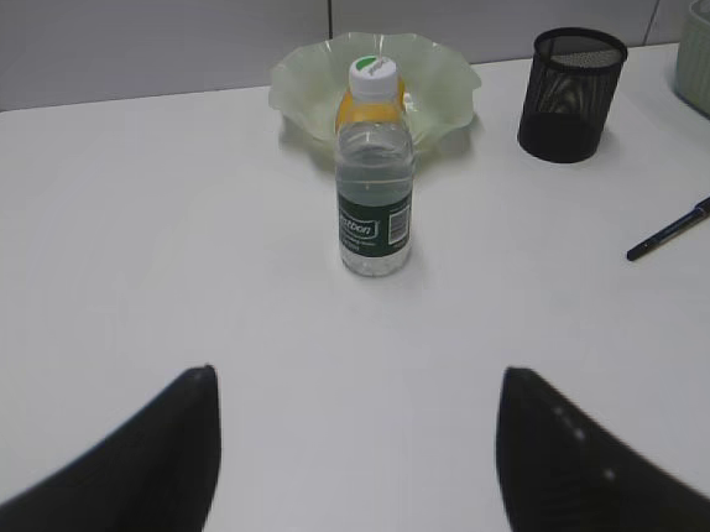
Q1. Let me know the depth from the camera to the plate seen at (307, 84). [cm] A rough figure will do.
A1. 65 cm

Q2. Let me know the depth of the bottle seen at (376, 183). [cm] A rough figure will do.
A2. 43 cm

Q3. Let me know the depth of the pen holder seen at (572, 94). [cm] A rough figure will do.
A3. 56 cm

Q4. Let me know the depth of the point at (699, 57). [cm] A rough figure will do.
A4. 63 cm

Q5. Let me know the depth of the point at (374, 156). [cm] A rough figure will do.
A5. 42 cm

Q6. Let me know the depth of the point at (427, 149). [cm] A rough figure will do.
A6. 59 cm

